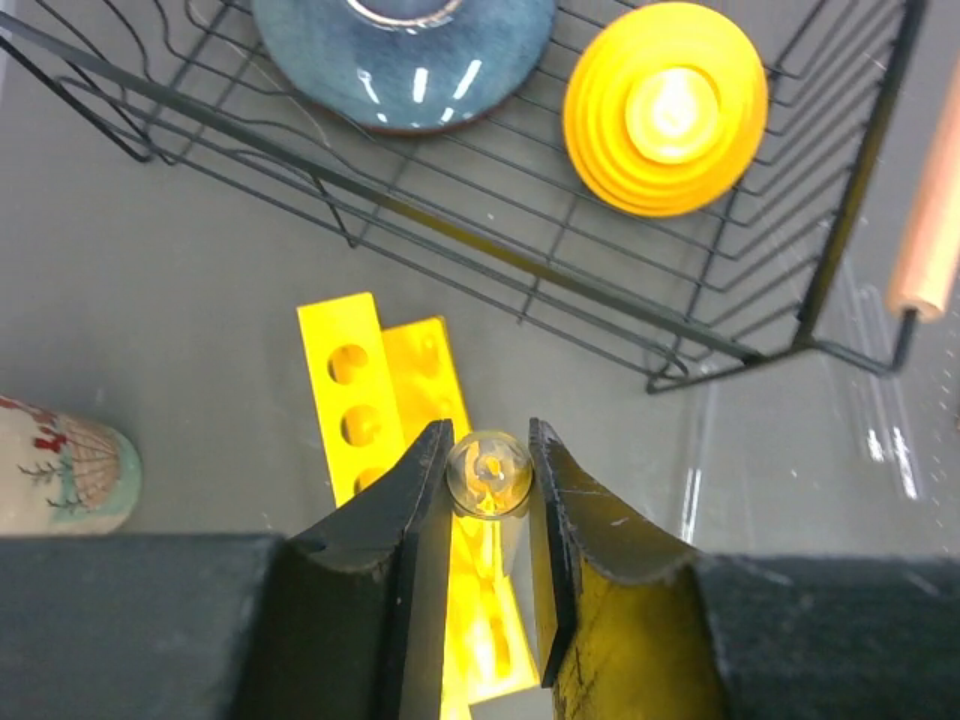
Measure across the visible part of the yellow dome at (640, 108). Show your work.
True size ≈ 12.2 cm
Opposite edges: (564, 108), (765, 108)
Apparent size = 765 − 564 = 201 px
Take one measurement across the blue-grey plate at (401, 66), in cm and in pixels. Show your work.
True size ≈ 17.0 cm
Opposite edges: (279, 66), (533, 66)
Apparent size = 533 − 279 = 254 px
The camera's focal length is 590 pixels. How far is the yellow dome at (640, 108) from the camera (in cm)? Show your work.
Distance from the camera = focal length × true size ÷ apparent size = 590 × 12.2 ÷ 201 = 35.8 cm
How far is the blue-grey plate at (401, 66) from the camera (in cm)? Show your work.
Distance from the camera = focal length × true size ÷ apparent size = 590 × 17.0 ÷ 254 = 39.5 cm
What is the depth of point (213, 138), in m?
0.408
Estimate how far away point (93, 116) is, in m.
0.341
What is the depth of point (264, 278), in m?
0.393
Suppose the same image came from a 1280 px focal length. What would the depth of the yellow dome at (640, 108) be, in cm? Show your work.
Distance from the camera = focal length × true size ÷ apparent size = 1280 × 12.2 ÷ 201 = 77.7 cm
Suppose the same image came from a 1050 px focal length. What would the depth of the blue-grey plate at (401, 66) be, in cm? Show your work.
Distance from the camera = focal length × true size ÷ apparent size = 1050 × 17.0 ÷ 254 = 70.3 cm
